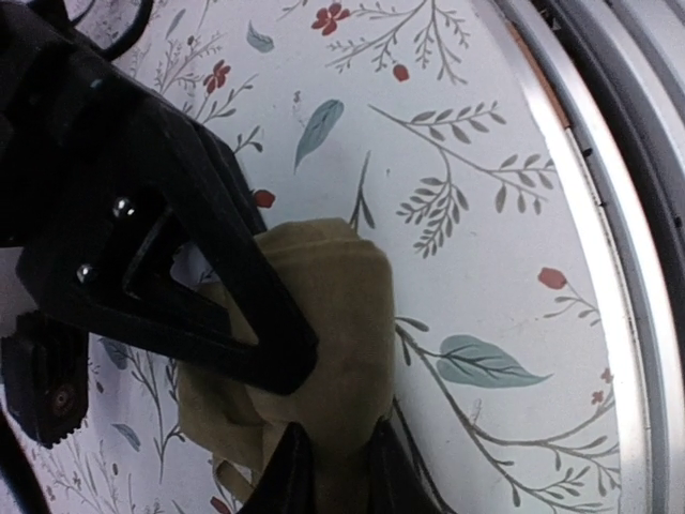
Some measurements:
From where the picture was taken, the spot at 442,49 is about 12 cm away.
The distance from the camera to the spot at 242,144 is 15 cm.
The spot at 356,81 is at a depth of 13 cm.
